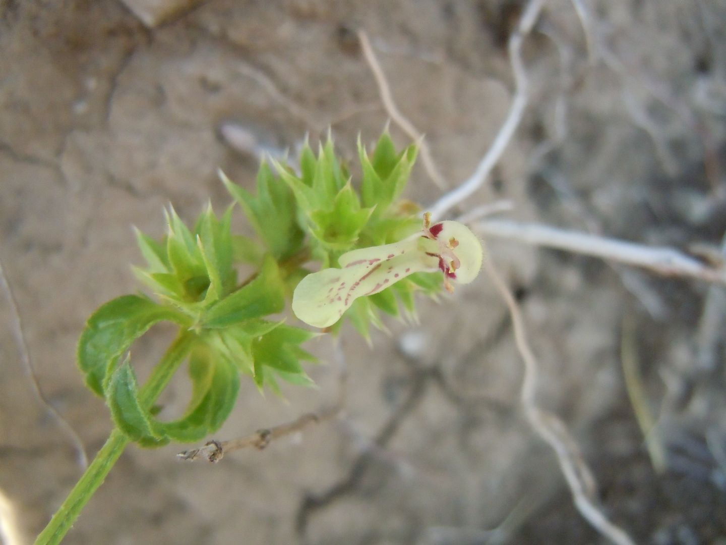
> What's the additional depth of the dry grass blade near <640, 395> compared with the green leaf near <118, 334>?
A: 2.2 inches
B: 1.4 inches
B
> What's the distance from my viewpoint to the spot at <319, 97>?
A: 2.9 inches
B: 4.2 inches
A
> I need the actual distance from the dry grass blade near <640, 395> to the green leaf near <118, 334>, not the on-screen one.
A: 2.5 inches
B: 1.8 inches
A
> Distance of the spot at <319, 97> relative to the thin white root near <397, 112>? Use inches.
0.3 inches
